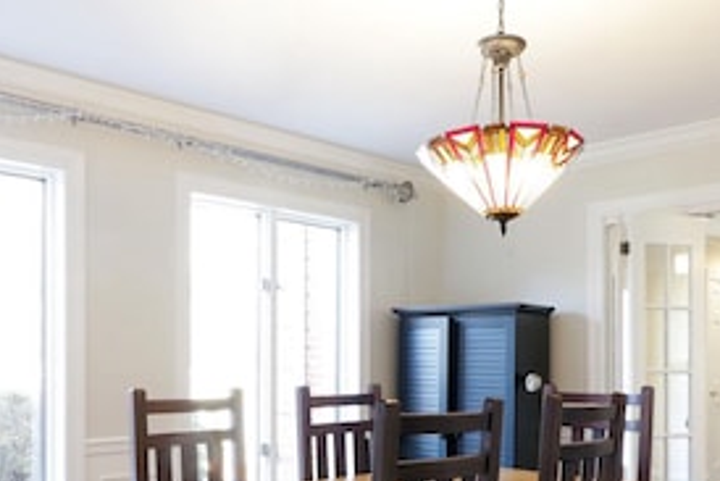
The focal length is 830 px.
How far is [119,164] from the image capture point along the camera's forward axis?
405 cm

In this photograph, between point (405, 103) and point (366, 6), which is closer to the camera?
point (366, 6)

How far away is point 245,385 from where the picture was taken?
15.0 ft

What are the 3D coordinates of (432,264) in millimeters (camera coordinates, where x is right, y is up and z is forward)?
(484, -174, 5568)

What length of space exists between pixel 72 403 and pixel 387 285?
2.20 meters

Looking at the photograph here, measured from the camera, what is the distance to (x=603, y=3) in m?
3.01

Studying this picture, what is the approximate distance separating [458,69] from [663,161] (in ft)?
5.12

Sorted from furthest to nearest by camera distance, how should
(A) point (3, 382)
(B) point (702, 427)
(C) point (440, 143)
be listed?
(B) point (702, 427)
(A) point (3, 382)
(C) point (440, 143)

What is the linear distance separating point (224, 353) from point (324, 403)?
50.6 inches

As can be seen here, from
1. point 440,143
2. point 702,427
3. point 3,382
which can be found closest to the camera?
point 440,143

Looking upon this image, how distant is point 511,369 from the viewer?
15.0ft

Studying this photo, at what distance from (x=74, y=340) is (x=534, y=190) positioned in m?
2.24

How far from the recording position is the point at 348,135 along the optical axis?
15.7 ft

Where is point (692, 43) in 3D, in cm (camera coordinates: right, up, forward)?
(130, 76, 335)

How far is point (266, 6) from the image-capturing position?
309 centimetres

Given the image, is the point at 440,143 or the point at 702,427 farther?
the point at 702,427

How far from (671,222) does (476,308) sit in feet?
3.80

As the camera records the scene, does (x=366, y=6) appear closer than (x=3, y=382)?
Yes

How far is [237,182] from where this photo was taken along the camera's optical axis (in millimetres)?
4528

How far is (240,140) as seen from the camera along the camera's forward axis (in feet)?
14.9

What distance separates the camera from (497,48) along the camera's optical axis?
2.64 metres

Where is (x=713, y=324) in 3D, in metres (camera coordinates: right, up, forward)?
(3.42, -0.83, 7.92)

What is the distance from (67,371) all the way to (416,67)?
2.05 meters
